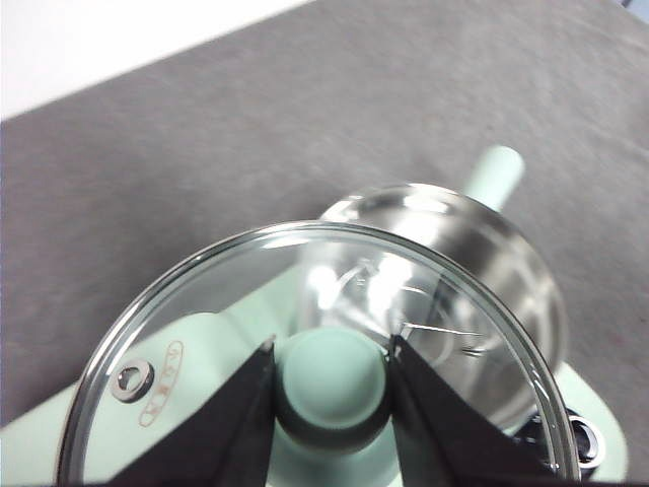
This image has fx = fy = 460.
Measured from the camera, the lid seen at (184, 336) is 163 mm away.
The 3D distance between the lid seen at (184, 336) and the point at (222, 22) comes to 491 mm.
The distance between the lens and the point at (360, 373) is 108 mm.
distance from the point at (168, 389) to the point at (360, 373) is roughly 80 mm
